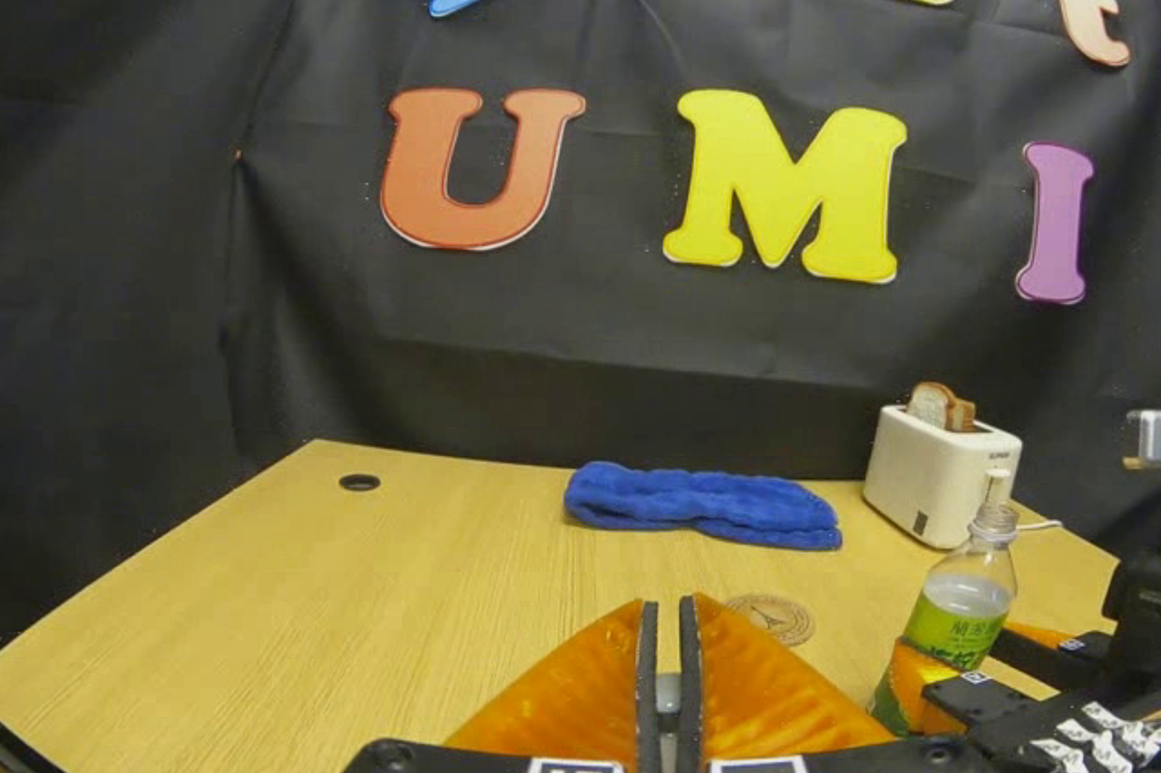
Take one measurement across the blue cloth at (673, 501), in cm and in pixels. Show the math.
Actual size ≈ 31.5 cm
Endpoints: (566, 490), (838, 519)
Size in pixels = √((838 - 566)² + (519 - 490)²) = 274 px
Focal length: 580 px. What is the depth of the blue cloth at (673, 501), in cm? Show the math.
Depth = focal length × actual size / size in pixels = 580 × 31.5 / 274 = 66.7 cm
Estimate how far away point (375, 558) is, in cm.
46.6
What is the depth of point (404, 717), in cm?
27.0
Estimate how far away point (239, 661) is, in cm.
26.7
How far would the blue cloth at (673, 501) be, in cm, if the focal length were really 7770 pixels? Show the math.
Depth = focal length × actual size / size in pixels = 7770 × 31.5 / 274 = 893.3 cm
